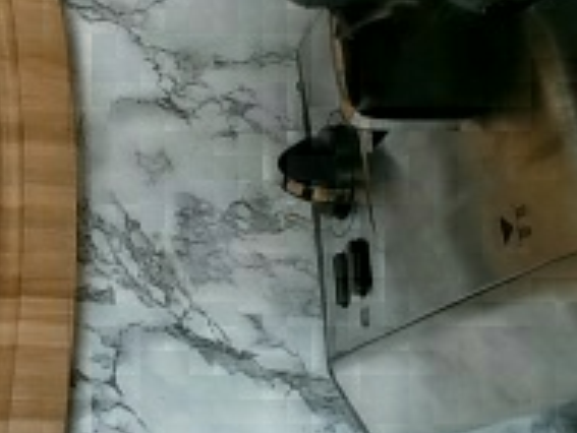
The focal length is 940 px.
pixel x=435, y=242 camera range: 8.6 inches
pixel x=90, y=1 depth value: 13.2 inches
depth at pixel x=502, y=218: 7.5 inches
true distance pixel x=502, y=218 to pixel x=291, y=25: 7.1 inches
